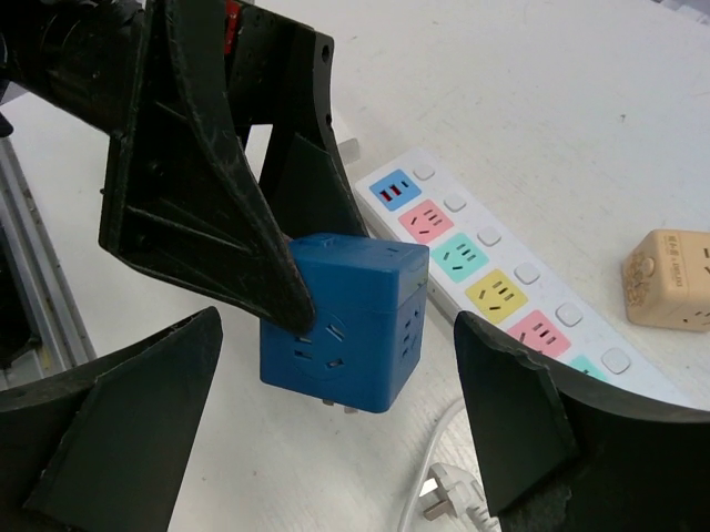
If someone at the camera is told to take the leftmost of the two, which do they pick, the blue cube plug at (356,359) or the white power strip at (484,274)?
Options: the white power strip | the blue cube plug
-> the blue cube plug
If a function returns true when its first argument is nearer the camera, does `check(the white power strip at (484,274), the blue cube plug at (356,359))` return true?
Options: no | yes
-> no
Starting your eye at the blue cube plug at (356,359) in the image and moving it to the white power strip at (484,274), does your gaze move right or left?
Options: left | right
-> right
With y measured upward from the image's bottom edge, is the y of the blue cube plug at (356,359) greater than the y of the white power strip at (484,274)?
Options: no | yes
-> no
